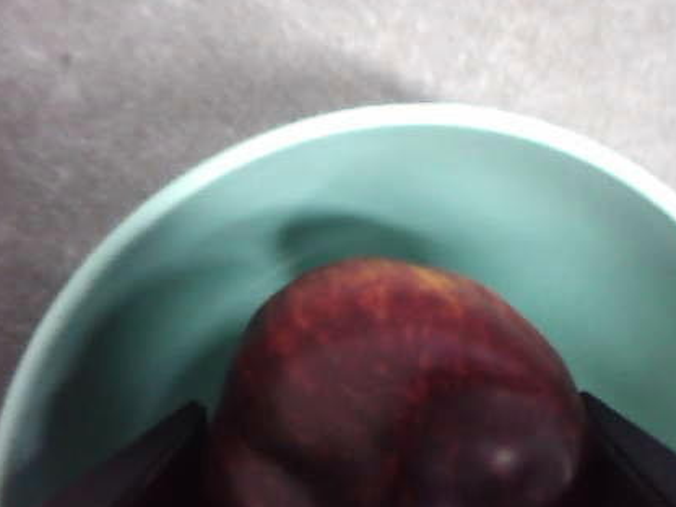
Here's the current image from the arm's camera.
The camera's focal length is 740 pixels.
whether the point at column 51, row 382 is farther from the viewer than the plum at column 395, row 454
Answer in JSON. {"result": true}
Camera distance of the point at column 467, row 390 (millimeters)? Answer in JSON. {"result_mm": 94}
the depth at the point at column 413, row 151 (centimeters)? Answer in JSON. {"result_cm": 12.3}
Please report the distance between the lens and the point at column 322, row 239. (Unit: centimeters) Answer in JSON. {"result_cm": 15.0}
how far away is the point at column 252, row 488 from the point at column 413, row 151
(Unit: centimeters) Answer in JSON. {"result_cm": 5.9}
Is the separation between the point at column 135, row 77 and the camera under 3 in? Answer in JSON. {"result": false}
